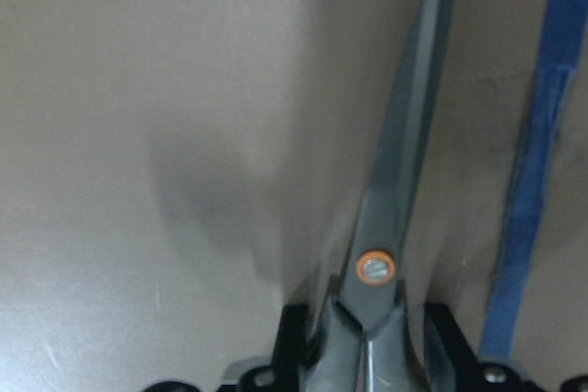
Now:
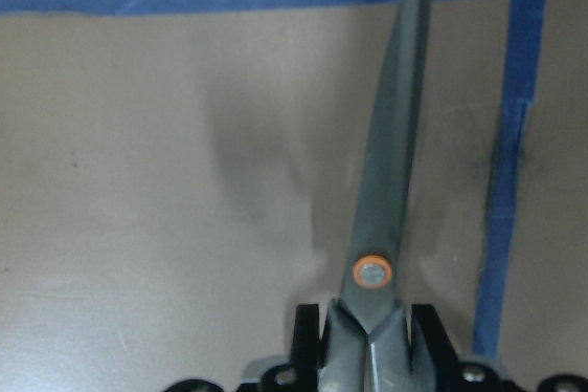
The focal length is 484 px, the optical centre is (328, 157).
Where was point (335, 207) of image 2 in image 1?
[315, 200]
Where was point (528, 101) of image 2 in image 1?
[571, 68]
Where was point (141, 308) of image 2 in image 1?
[74, 321]
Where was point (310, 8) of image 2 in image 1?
out of view
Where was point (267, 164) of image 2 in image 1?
[228, 145]
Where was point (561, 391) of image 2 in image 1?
on the gripper
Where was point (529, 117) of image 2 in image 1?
[569, 90]
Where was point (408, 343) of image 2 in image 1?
on the gripper
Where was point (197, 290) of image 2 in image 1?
[142, 300]
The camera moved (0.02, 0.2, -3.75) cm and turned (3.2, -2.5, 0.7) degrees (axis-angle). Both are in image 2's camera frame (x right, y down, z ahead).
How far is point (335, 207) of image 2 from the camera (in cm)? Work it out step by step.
In image 1: (315, 200)
Lens distortion: small
Corrected for the turn = (315, 200) rotated by (-3.2, 2.5, -0.7) degrees = (337, 227)
Disparity in y = 227 - 207 = 20 px
Pixels from centre = 227 - 157 = 70 px
Depth = (focal length × move down - pixels from centre × move ahead) / disparity = (484 × 0.2 - 70 × (-3.75)) / 20 = (96.8 - (-262.5)) / 20 = 359.3 / 20 = 18.0 cm
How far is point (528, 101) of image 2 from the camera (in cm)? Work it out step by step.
In image 1: (571, 68)
Lens distortion: small
Corrected for the turn = (571, 68) rotated by (-3.2, 2.5, -0.7) degrees = (595, 91)
Disparity in x = 595 - 528 = 67 px
Pixels from centre = 595 - 328 = 267 px
Depth = (focal length × move right - pixels from centre × move ahead) / disparity = (484 × 0.02 - 267 × (-3.75)) / 67 = (9.68 - (-1001.25)) / 67 = 1010.93 / 67 = 15.1 cm
